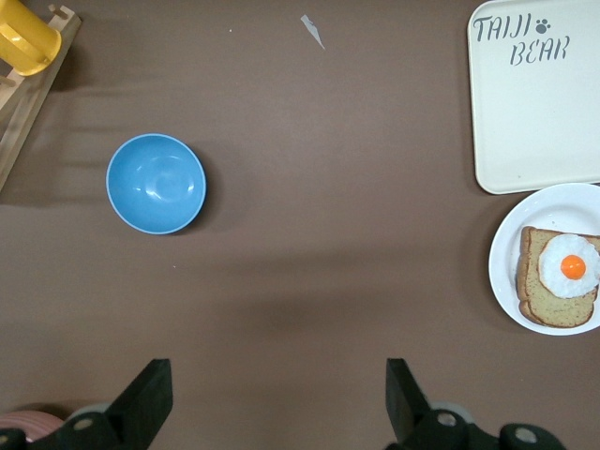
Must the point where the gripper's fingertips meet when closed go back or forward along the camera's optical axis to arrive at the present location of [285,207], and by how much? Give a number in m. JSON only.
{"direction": "forward", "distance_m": 0.372}

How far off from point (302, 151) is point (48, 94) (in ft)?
1.236

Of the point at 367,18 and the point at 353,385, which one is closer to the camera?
the point at 367,18

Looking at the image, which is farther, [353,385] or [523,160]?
[353,385]

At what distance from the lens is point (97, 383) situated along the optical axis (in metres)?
0.575

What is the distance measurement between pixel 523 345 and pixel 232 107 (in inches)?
22.39

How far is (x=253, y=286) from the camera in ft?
1.810

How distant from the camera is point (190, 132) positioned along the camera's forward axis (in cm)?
52.5

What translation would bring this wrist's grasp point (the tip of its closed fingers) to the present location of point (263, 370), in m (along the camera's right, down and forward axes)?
(-0.051, 0.160, 0.404)

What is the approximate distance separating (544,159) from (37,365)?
837 millimetres

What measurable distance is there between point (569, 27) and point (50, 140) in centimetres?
75.4

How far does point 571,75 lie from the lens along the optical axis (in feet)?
1.661

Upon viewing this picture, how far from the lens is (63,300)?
559mm

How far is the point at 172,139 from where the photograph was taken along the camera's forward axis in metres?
0.477

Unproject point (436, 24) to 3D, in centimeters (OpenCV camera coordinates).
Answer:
(18.7, -28.6, 50.3)

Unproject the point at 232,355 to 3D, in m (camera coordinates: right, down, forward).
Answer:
(-0.109, 0.198, 0.565)

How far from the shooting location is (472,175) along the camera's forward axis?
528 mm

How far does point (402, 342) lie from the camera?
1.835ft

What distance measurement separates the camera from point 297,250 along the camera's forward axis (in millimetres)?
544

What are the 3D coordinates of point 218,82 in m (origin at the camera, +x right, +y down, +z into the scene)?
(-0.120, -0.209, 0.516)

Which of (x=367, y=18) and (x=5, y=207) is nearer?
(x=367, y=18)

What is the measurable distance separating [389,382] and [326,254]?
40.2 centimetres

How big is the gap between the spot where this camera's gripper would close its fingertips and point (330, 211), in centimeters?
38.6

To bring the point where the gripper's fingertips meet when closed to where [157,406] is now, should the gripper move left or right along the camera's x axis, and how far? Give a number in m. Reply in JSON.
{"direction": "left", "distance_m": 0.044}

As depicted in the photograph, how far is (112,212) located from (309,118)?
0.324m
